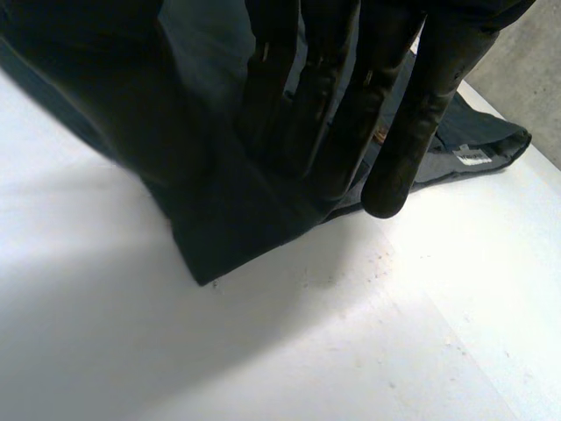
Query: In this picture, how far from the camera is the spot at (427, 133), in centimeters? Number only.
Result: 11.3
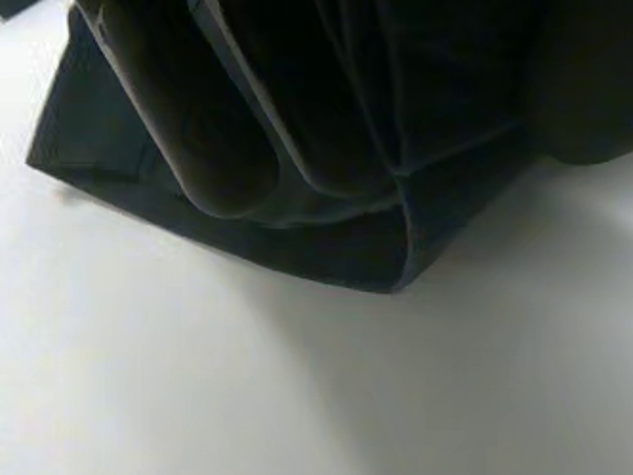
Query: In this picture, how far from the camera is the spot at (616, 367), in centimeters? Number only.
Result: 16.0
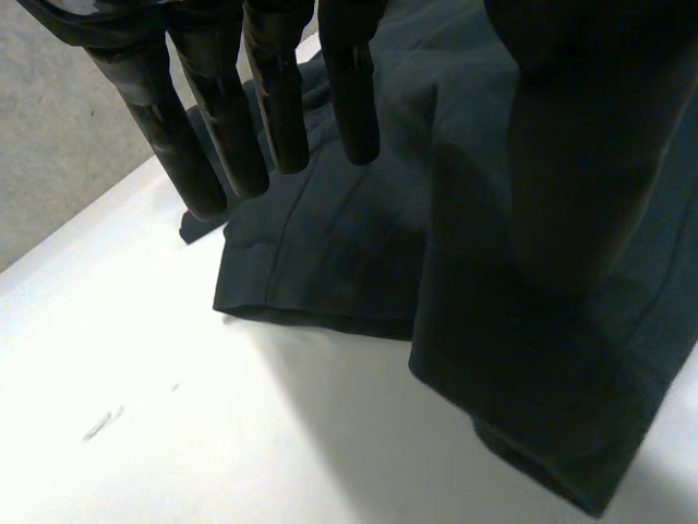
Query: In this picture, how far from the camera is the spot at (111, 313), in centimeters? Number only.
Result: 33.3
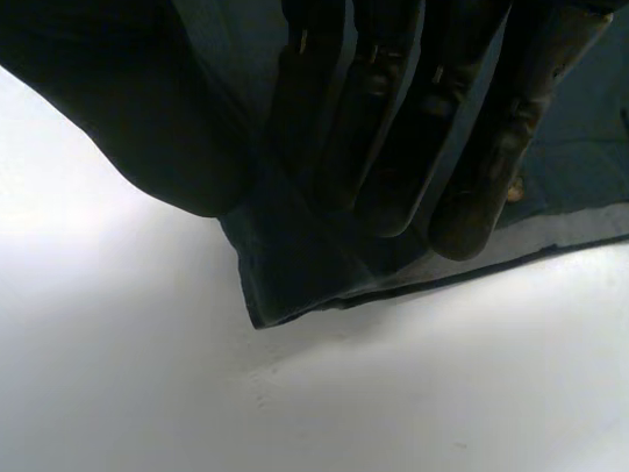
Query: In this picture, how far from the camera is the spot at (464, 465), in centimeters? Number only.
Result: 20.6
